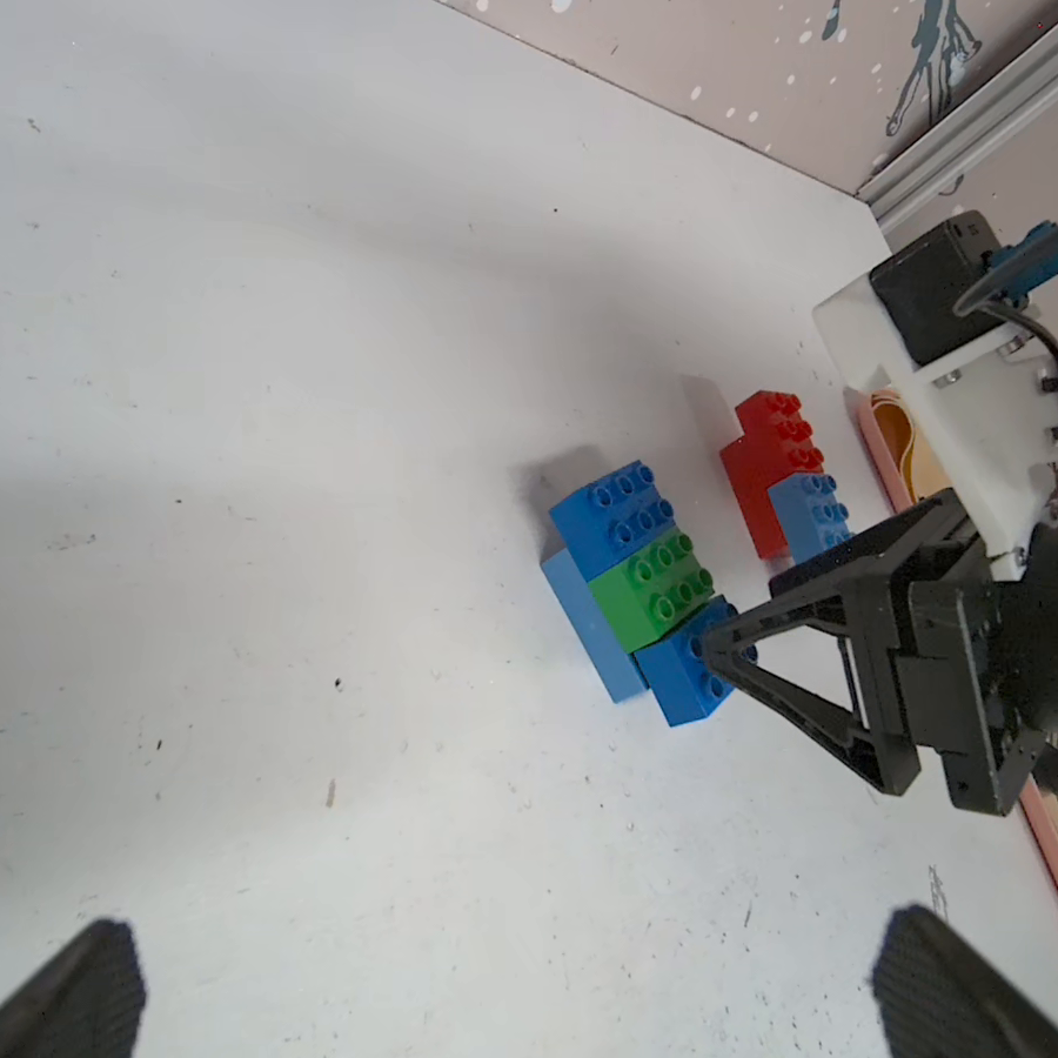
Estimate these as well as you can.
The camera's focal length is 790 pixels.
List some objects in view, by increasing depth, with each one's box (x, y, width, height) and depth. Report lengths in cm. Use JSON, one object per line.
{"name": "green toy block", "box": [589, 533, 125, 119], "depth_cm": 31.4}
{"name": "blue toy block", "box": [550, 461, 124, 120], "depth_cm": 32.4}
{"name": "blue toy block", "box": [543, 550, 102, 153], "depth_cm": 32.8}
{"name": "red toy block", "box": [719, 390, 105, 171], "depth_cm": 43.1}

